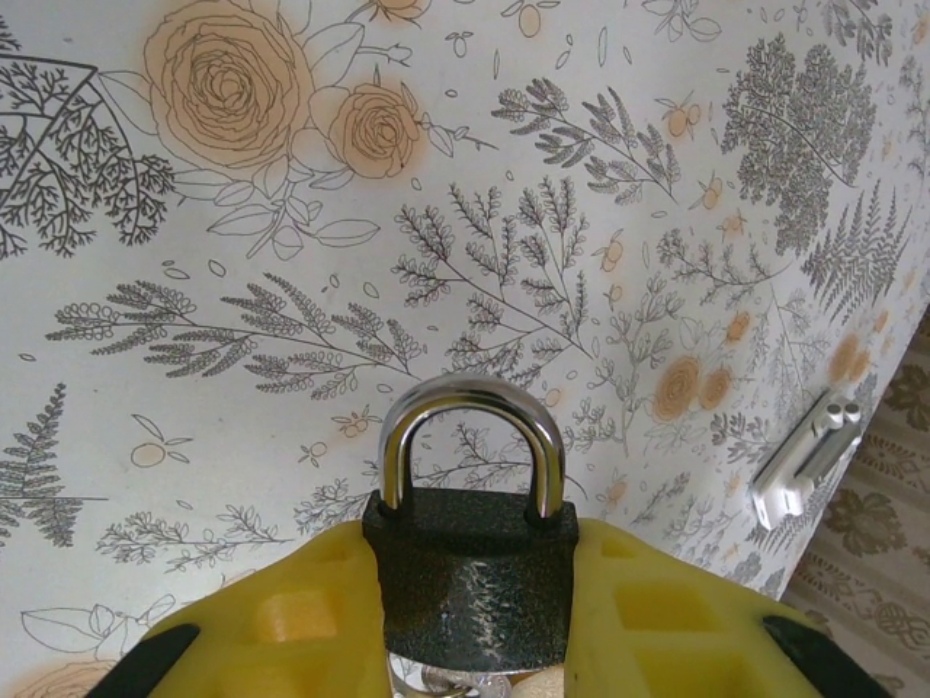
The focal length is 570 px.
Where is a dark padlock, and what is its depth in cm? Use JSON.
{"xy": [475, 566], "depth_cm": 7.9}
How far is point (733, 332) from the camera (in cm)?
32.7
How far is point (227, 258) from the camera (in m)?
0.156
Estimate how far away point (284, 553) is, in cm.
20.1
